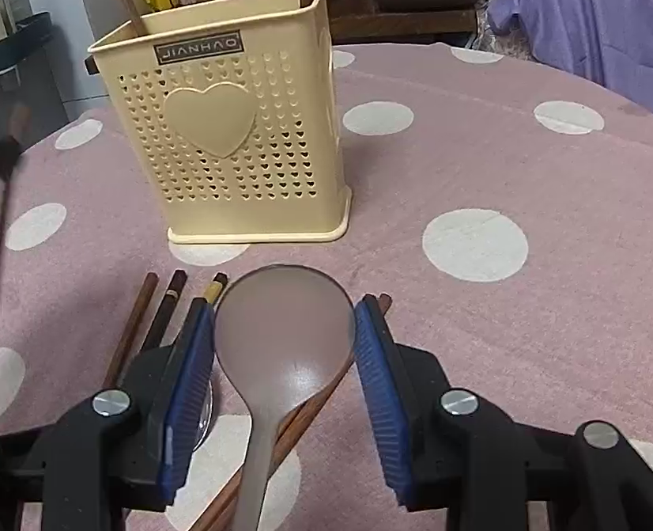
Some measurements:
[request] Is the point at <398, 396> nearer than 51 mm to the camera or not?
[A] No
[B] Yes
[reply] A
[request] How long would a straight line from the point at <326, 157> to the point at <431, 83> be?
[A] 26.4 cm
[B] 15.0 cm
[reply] A
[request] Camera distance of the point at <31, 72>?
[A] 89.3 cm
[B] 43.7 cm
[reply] A
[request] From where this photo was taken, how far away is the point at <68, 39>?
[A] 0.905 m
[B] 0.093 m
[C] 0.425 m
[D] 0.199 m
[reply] A
